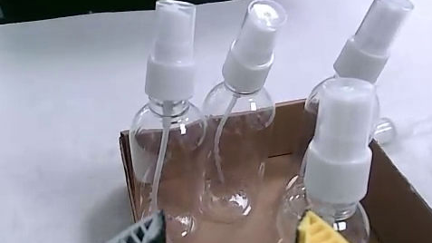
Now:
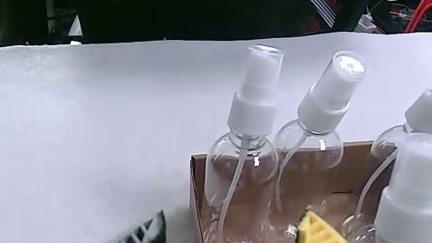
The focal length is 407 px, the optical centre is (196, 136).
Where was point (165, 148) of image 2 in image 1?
[98, 128]
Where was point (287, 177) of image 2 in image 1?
[223, 145]
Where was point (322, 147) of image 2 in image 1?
[253, 108]
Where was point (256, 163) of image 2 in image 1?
[183, 131]
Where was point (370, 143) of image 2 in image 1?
[304, 100]
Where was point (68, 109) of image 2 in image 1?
out of view
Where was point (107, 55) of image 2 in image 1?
[28, 34]
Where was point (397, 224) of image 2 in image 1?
[325, 178]
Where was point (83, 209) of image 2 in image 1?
[10, 204]
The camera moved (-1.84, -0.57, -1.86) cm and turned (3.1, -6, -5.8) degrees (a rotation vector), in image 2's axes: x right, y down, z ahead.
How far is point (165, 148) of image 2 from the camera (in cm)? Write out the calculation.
In image 1: (98, 128)
Lens distortion: small
With the camera's turn undone = (98, 128) rotated by (-3.1, 6, 5.8) degrees = (142, 142)
Shift in x = 142 - 165 = -23 px
Pixels from centre = 142 - 196 = -54 px
Depth = (focal length · move right - pixels from centre · move ahead) / shift = (407 · (-1.84) - (-54) · (-1.86)) / (-23) = (-748.88 - 100.44) / (-23) = -849.32 / (-23) = 36.9 cm
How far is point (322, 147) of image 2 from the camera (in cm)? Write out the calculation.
In image 1: (253, 108)
Lens distortion: small
With the camera's turn undone = (253, 108) rotated by (-3.1, 6, 5.8) degrees = (299, 138)
Shift in x = 299 - 322 = -23 px
Pixels from centre = 299 - 196 = 103 px
Depth = (focal length · move right - pixels from centre · move ahead) / shift = (407 · (-1.84) - 103 · (-1.86)) / (-23) = (-748.88 - (-191.58)) / (-23) = -557.3 / (-23) = 24.2 cm
